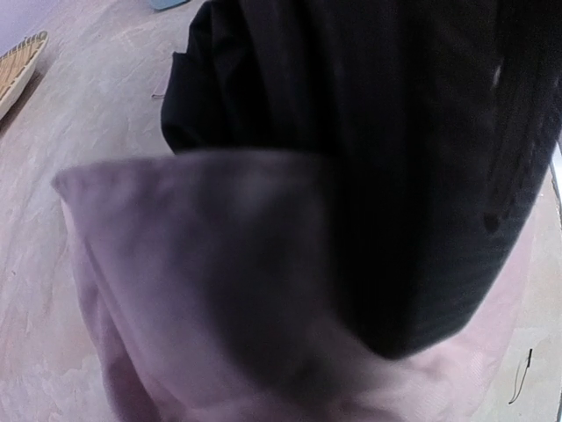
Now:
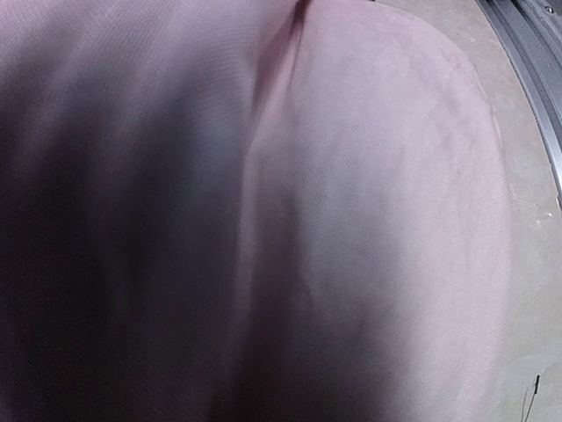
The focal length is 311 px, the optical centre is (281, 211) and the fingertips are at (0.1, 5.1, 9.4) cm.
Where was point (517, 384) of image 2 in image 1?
[512, 355]
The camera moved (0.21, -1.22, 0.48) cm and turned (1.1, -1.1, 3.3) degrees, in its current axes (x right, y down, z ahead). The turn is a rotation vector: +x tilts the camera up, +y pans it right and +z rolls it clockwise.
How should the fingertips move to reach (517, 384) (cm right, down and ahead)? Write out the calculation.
In image 1: (512, 355)
Lens distortion: too large to triangulate
Depth by eye ~ 8.1 cm
Right of the camera ~ 9.0 cm
Down from the camera ~ 6.6 cm
Offset = (right, down, depth) - fingertips = (9.0, 6.6, 8.1) - (0.1, 5.1, 9.4) = (8.9, 1.5, -1.3) cm
Would closing now pinch that exact spot? no
